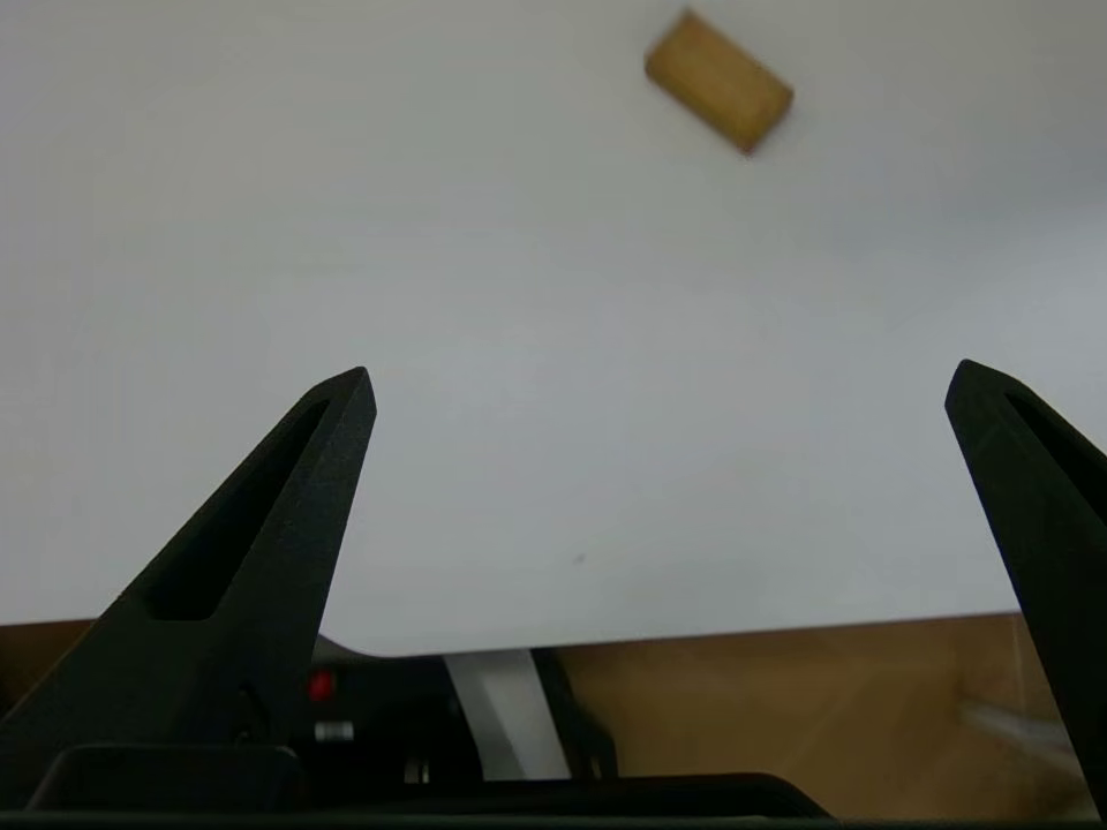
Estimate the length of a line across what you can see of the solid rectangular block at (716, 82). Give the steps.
True size ≈ 3.4 cm
Endpoints: (692, 114), (744, 48)
Size in pixels = √((744 - 692)² + (114 - 48)²) = 84 px
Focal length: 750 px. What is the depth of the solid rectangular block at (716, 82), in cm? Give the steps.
Distance = focal length × true size / size in pixels = 750 × 3.4 / 84 = 30.4 cm
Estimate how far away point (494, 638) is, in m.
0.297
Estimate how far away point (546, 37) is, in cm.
32.5
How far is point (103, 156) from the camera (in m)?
0.323
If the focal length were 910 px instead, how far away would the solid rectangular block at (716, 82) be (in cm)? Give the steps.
Distance = focal length × true size / size in pixels = 910 × 3.4 / 84 = 36.8 cm
